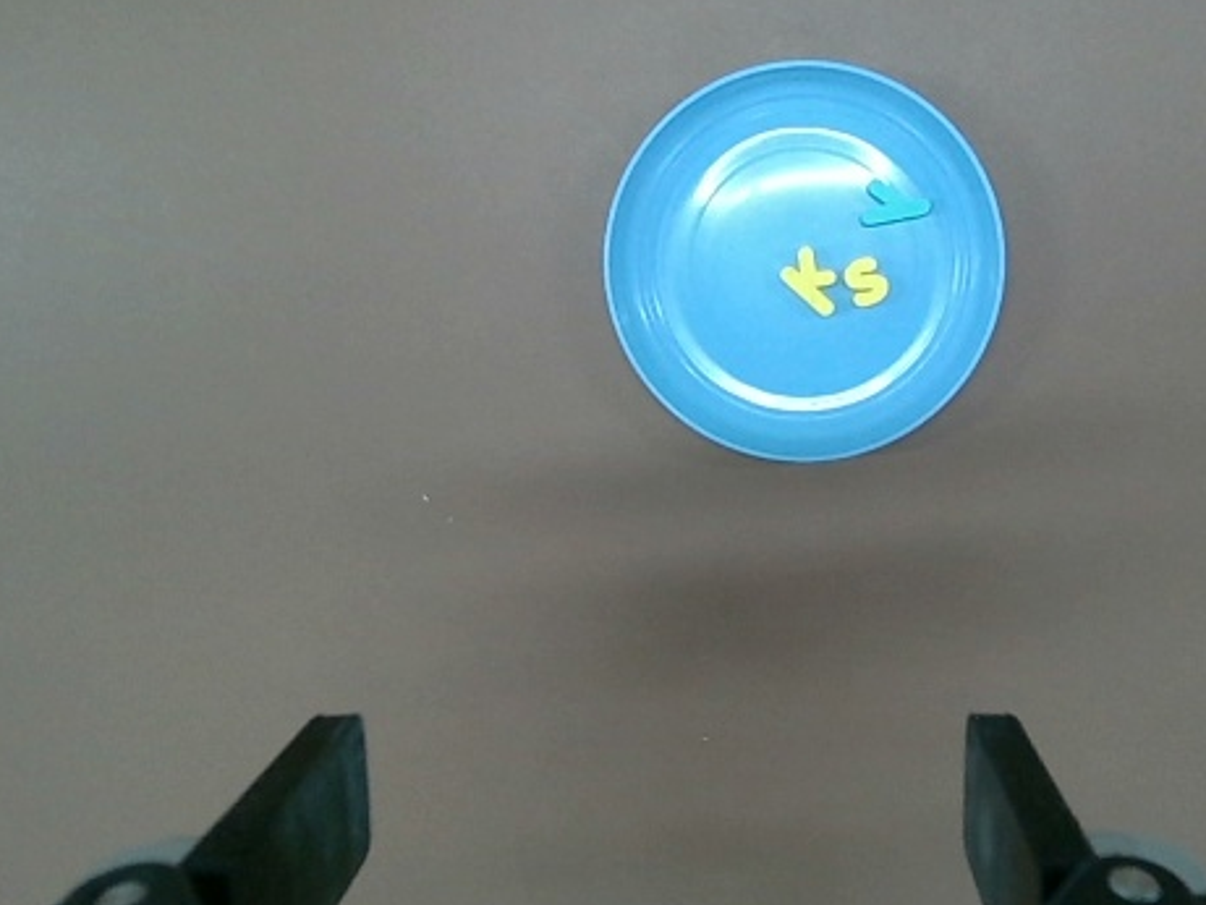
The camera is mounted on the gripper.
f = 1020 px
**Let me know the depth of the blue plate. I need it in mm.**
517

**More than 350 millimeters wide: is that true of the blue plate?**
no

